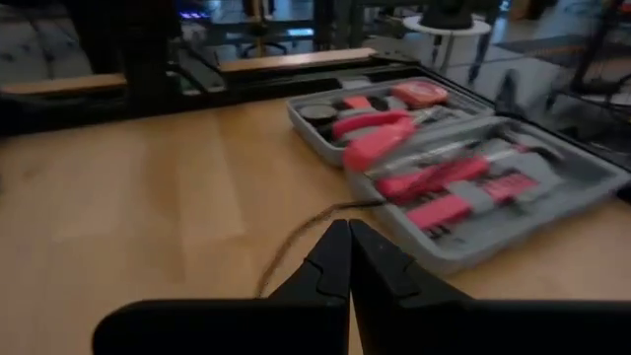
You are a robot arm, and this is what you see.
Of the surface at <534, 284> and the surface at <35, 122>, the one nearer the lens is the surface at <534, 284>.
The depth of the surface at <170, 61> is 0.36 m.
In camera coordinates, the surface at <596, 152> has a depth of 0.29 m.
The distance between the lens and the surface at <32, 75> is 2.55 m.
